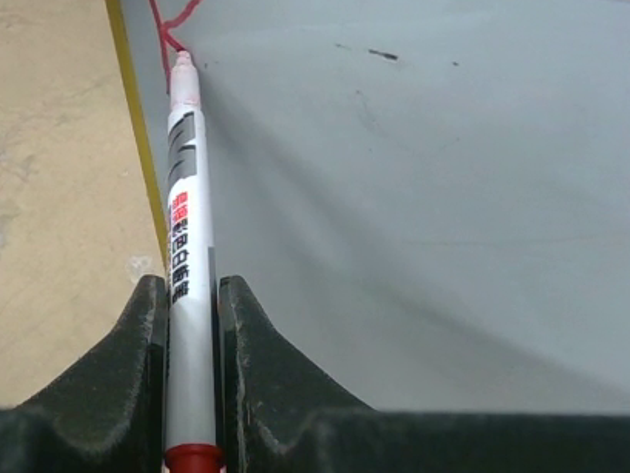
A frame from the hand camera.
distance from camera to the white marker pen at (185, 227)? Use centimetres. 14.5 cm
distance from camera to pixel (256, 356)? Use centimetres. 10.4 cm
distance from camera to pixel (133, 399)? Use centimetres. 8.3 cm
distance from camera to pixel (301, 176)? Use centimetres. 20.1 cm
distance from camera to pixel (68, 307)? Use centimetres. 36.6 cm
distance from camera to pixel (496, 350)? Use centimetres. 20.2 cm
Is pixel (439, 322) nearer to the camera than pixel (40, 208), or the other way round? Pixel (439, 322)
